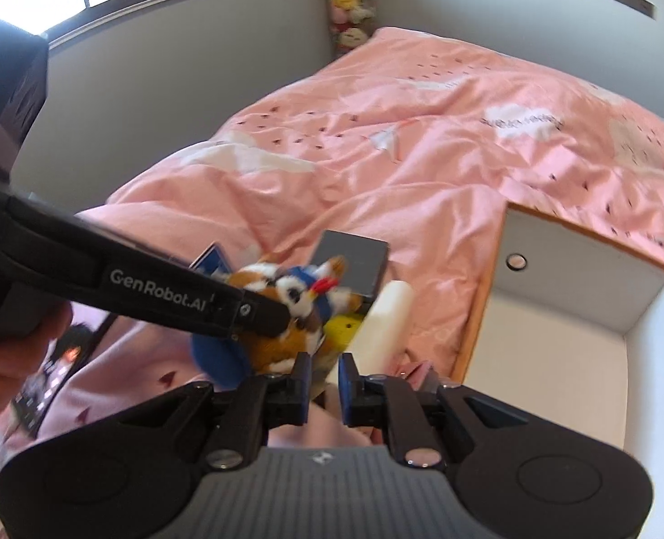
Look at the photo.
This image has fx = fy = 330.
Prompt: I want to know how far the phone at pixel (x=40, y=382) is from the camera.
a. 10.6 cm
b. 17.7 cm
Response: b. 17.7 cm

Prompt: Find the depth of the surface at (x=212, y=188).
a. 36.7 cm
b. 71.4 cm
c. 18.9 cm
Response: a. 36.7 cm

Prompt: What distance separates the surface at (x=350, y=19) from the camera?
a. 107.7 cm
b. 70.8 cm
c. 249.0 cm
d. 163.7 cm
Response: d. 163.7 cm

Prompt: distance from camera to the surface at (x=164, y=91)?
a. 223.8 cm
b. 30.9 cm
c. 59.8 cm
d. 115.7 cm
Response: d. 115.7 cm

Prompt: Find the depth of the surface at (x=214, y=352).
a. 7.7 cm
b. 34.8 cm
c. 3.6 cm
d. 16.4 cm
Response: d. 16.4 cm

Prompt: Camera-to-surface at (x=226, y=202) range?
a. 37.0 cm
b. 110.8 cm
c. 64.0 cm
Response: a. 37.0 cm

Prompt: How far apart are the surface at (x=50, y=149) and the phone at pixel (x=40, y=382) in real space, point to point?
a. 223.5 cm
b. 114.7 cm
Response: b. 114.7 cm

